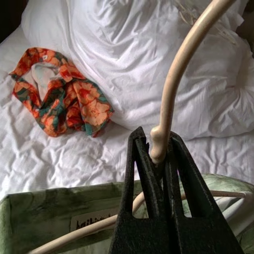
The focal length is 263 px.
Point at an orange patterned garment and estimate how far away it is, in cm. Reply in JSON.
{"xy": [60, 93], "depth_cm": 86.1}
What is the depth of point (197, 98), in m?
0.879
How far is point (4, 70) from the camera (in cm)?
102.1
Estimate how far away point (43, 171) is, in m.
0.803
